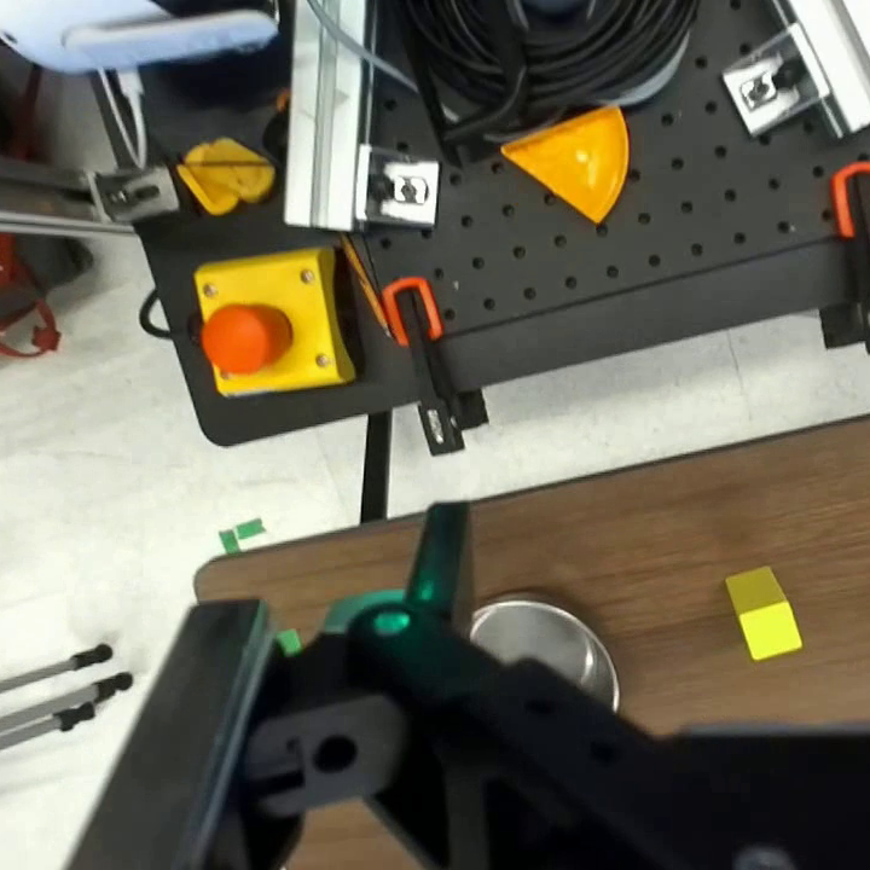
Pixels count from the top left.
For a grab at the centre of this view, which way should the robot correct to get the yellow stop-button box seen at (290, 349), left or right?
[A] left
[B] right
[A]
Which edge of the photo, left or right, is the yellow stop-button box seen at (290, 349) nearer to?
[A] right
[B] left
[B]
